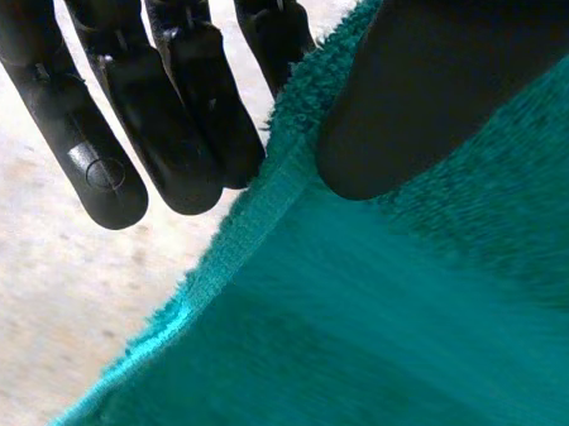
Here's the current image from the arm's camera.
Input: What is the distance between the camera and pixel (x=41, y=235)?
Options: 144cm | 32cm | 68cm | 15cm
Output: 68cm
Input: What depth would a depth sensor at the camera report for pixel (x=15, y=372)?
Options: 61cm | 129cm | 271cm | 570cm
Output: 61cm
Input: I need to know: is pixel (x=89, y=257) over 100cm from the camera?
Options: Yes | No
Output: No
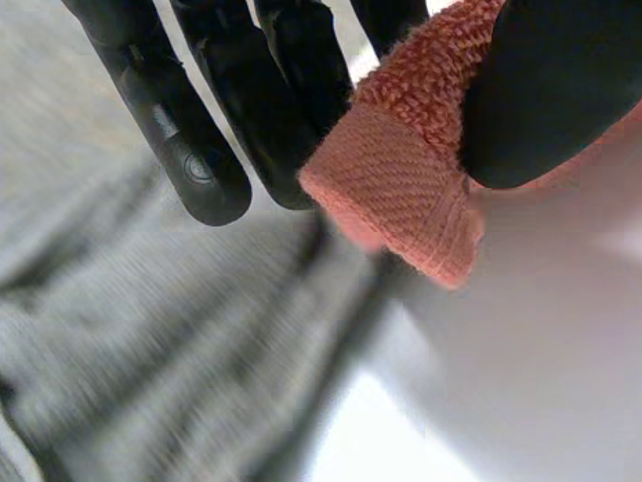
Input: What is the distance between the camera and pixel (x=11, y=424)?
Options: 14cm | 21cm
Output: 21cm
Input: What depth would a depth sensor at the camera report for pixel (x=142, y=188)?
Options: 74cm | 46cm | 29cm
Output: 29cm
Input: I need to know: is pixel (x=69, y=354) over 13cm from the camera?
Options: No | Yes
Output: Yes
